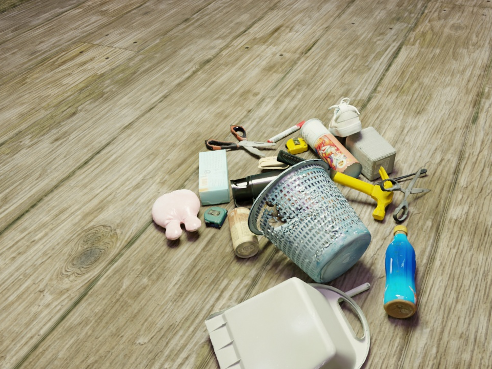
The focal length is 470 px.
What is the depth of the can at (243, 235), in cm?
109.1
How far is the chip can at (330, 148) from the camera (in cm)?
128.6
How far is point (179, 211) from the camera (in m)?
1.125
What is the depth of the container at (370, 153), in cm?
126.0
